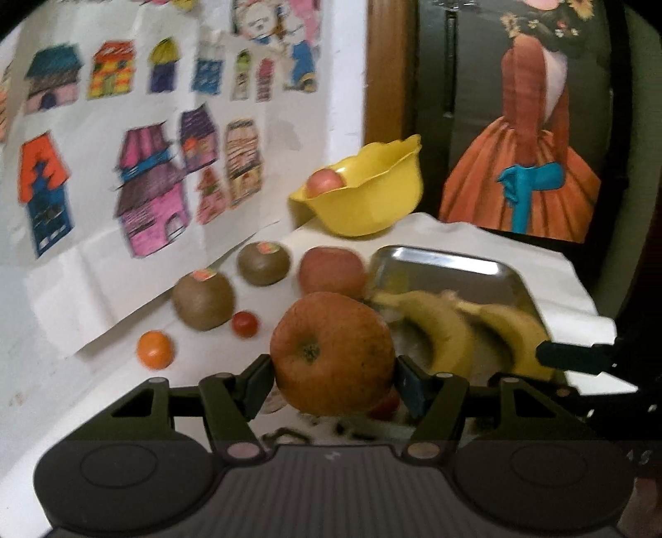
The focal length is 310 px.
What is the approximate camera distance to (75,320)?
166 mm

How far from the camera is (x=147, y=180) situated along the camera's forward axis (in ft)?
0.70

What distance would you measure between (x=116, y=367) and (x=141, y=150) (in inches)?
7.23

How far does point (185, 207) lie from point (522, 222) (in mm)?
920

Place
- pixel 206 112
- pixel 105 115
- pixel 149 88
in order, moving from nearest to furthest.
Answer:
1. pixel 105 115
2. pixel 149 88
3. pixel 206 112

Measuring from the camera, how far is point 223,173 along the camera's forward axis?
0.30 m

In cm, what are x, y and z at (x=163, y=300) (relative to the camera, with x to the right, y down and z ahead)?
(-16.2, 1.3, 26.2)

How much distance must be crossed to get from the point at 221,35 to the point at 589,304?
1.901 ft

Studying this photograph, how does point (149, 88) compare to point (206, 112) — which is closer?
point (149, 88)

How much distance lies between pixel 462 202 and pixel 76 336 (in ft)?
2.94

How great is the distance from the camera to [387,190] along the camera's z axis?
38.8 cm

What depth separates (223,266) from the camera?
347mm

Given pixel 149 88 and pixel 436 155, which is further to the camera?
pixel 436 155

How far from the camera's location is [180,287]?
0.820 ft

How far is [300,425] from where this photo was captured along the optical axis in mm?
190

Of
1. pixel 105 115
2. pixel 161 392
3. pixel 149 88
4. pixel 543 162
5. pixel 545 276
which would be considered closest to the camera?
pixel 161 392

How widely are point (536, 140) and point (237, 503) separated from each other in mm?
995

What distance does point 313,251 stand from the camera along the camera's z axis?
0.964 feet

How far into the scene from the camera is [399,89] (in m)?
0.50

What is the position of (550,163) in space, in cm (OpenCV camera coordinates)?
(65.7, -37.2, 70.1)

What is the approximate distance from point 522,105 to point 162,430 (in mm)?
975

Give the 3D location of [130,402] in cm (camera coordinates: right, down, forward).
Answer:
(-6.1, 3.5, 7.4)
